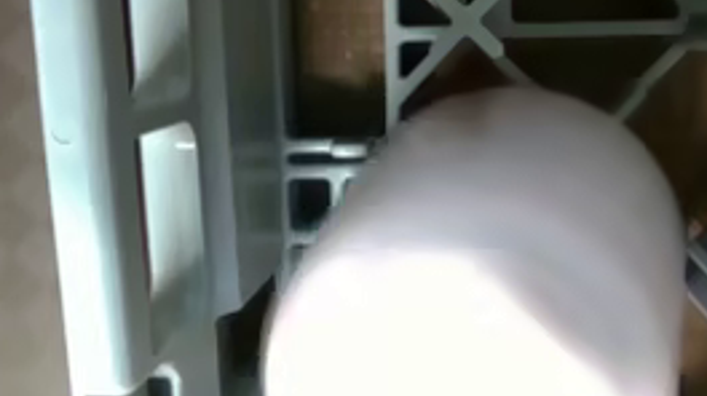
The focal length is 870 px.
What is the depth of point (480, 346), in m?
0.111
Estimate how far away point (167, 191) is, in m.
0.155
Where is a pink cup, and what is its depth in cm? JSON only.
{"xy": [486, 338], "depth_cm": 11.1}
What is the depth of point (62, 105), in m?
0.118
